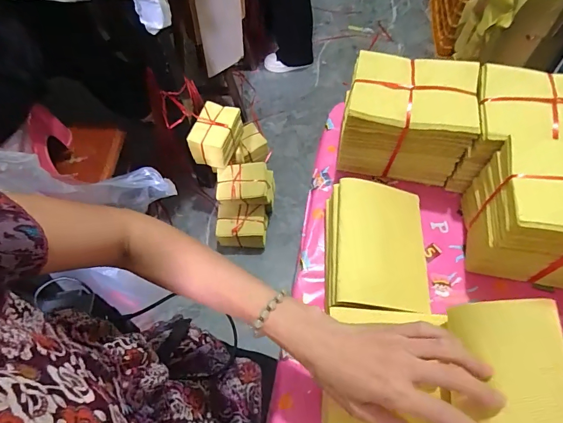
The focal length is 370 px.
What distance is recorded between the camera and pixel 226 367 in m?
0.577

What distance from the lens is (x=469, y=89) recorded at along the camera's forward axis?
46.7 centimetres

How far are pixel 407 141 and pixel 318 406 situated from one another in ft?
1.130

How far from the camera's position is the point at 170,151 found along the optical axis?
1357mm

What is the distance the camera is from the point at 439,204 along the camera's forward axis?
0.543 meters

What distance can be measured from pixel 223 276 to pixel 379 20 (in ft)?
6.303

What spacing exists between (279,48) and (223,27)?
2.042ft

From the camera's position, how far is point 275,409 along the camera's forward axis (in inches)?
16.62

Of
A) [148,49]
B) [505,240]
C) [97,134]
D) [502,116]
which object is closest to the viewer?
[505,240]

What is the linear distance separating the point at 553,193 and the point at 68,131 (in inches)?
43.98

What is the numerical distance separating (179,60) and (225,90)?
46.7 centimetres

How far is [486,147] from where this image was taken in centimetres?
45.6

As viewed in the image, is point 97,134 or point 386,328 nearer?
point 386,328

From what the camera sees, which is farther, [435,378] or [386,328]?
[386,328]

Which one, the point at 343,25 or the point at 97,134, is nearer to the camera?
the point at 97,134

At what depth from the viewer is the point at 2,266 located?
259 mm

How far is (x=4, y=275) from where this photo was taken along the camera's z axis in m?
0.264

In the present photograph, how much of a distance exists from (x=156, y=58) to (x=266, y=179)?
3.131 feet

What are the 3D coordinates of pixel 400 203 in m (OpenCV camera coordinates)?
(0.156, -0.010, 0.483)

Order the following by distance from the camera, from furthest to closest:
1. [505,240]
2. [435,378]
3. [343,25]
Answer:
[343,25] → [505,240] → [435,378]

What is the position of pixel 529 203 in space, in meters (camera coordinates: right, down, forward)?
(0.255, -0.008, 0.378)

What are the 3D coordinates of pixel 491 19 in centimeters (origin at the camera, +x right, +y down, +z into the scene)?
(71.8, -65.6, 125.7)

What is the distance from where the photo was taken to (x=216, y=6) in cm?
110.4
